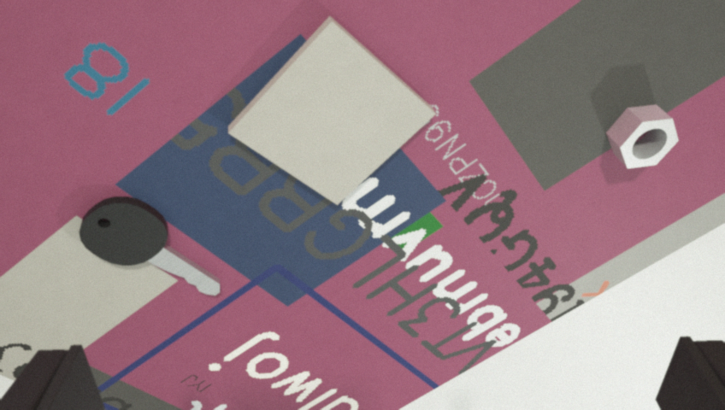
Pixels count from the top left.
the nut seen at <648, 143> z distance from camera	0.216 m
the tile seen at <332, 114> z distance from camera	0.184 m
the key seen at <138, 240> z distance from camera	0.201 m
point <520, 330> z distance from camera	0.280 m
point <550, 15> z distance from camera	0.181 m
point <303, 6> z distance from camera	0.165 m
